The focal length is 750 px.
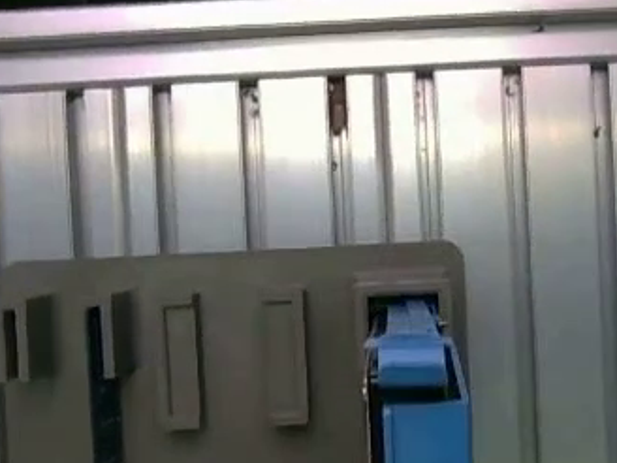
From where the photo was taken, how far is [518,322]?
1.096 ft

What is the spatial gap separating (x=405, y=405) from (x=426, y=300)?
128 mm

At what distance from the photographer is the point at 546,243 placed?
332mm

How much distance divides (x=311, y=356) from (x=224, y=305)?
44 mm

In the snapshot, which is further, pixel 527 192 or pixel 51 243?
pixel 51 243

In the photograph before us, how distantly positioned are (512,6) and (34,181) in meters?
0.23

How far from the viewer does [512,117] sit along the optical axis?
0.34 metres

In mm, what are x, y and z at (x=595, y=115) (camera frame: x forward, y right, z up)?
(333, 133, 54)

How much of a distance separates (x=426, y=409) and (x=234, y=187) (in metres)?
0.19

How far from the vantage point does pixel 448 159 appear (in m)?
0.34

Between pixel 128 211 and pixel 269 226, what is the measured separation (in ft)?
0.21

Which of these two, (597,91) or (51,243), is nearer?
(597,91)

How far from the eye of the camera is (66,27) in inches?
13.91

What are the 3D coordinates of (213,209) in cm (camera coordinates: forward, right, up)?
(34.8, -4.2, 1.0)

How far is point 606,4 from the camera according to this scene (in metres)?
0.33

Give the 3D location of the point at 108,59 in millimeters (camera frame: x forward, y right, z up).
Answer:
(353, -91, 79)

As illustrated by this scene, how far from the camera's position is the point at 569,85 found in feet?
1.08

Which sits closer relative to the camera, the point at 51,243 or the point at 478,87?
the point at 478,87

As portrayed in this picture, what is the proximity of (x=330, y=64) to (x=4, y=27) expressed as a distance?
0.493ft

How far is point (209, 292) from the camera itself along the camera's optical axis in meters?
0.34

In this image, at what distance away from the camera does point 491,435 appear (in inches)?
13.20
